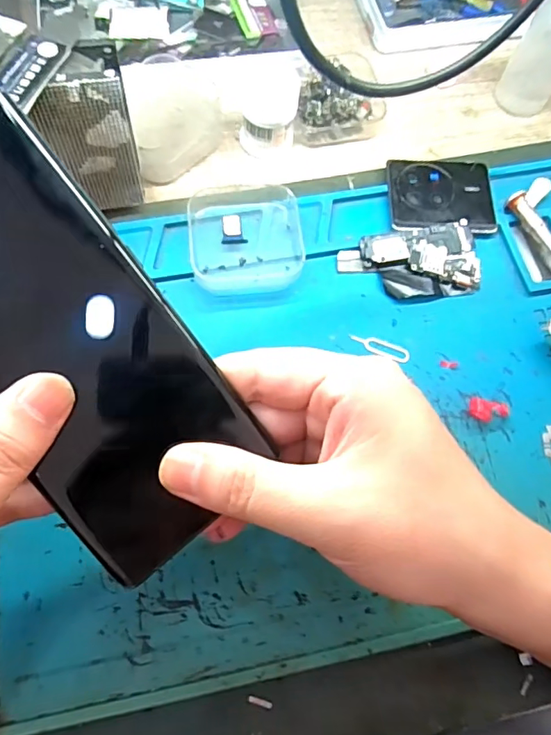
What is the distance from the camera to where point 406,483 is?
155mm

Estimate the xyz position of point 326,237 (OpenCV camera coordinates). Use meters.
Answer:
(0.030, -0.077, 0.300)

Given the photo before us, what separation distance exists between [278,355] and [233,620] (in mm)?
129

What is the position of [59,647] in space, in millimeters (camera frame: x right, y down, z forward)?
(-97, 126, 215)

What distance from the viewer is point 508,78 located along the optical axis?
0.344 metres

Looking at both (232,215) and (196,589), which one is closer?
(196,589)

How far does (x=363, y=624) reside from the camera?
0.228 metres

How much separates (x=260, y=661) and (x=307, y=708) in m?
0.028

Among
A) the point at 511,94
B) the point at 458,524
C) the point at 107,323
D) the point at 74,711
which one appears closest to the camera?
the point at 458,524

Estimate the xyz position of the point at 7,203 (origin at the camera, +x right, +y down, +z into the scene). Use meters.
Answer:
(-0.089, -0.054, 0.164)

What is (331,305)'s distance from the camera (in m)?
0.286

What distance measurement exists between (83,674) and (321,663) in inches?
4.13

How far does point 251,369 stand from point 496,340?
0.553ft

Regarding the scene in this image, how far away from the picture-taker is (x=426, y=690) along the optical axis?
0.722ft

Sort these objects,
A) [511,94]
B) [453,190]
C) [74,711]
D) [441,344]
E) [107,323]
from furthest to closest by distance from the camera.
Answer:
1. [511,94]
2. [453,190]
3. [441,344]
4. [74,711]
5. [107,323]

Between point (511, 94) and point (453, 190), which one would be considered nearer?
point (453, 190)

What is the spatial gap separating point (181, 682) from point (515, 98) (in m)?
0.401

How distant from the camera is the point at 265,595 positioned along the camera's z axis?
0.230 meters

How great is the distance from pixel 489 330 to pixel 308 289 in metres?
0.105

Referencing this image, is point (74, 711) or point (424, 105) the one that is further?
point (424, 105)

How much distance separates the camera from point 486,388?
0.275 meters

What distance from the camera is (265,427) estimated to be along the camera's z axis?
0.190 metres

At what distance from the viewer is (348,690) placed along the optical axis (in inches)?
8.59
